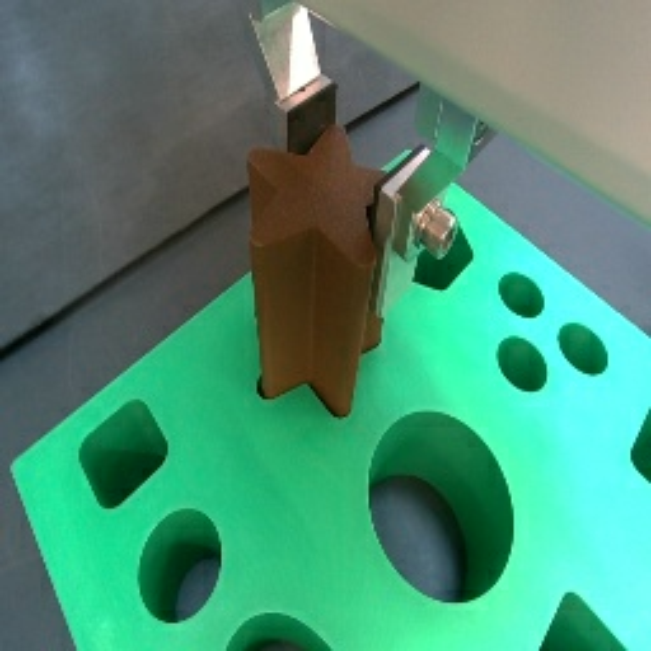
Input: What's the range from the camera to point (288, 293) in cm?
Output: 12.6 cm
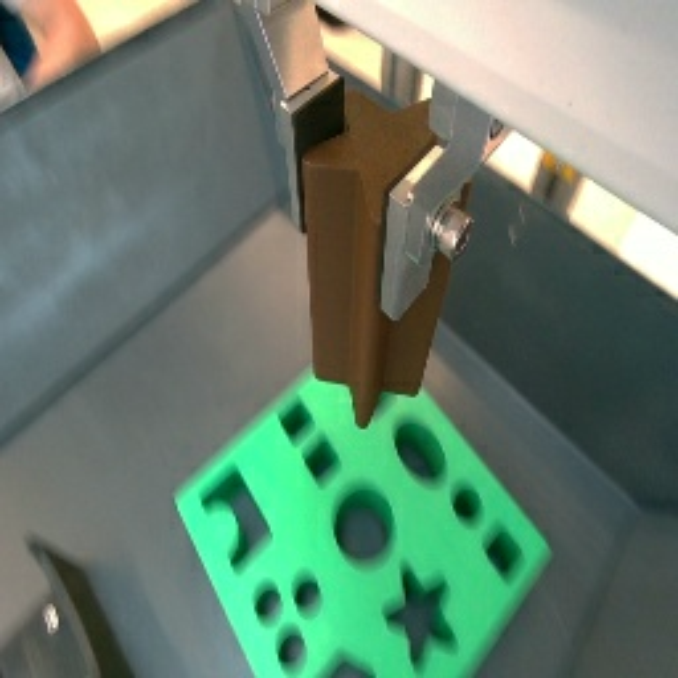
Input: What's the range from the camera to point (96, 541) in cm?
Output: 40.3 cm
